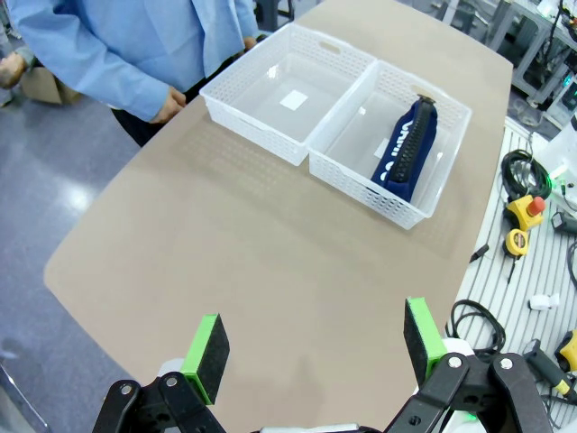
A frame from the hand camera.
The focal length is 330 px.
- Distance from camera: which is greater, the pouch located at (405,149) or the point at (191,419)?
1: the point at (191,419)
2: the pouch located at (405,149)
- 2: the pouch located at (405,149)
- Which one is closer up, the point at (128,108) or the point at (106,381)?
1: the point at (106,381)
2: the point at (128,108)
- 2: the point at (128,108)
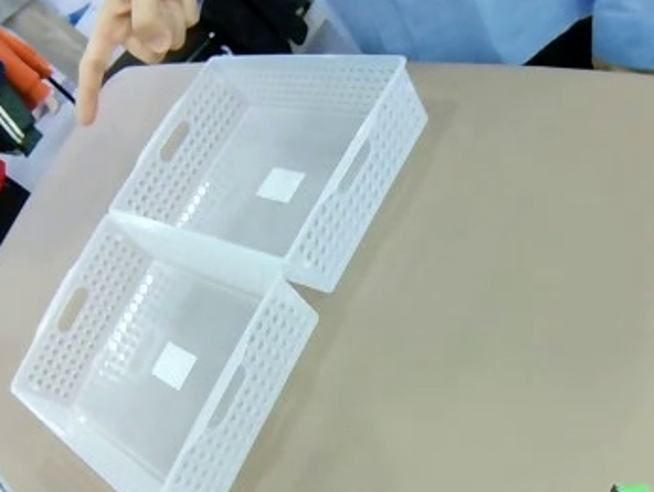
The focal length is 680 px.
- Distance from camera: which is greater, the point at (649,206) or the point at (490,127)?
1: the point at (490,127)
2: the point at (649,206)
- 1: the point at (490,127)
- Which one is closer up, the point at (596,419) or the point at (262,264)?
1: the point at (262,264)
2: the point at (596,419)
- 2: the point at (596,419)
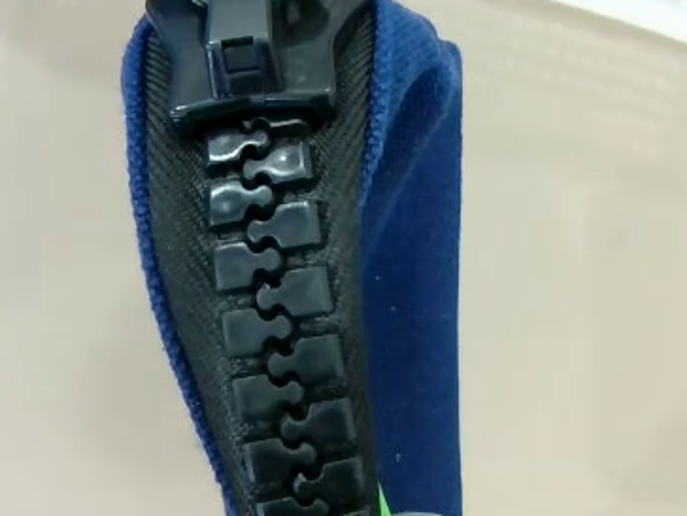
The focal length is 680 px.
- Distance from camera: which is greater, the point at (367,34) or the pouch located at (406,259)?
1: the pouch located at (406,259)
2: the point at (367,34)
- 1: the pouch located at (406,259)
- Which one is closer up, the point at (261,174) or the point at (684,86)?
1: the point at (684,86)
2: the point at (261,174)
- 2: the point at (261,174)
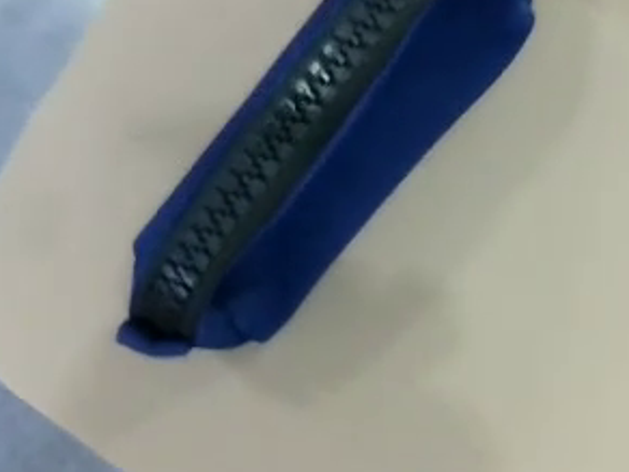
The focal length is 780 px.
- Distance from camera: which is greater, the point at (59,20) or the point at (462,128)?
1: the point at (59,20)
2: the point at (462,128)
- 1: the point at (59,20)
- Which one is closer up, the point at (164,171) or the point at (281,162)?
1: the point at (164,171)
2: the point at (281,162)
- 2: the point at (281,162)
